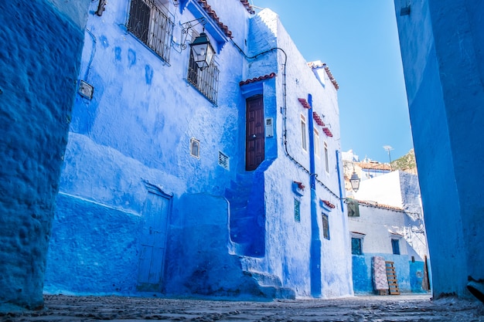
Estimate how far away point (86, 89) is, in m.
6.34
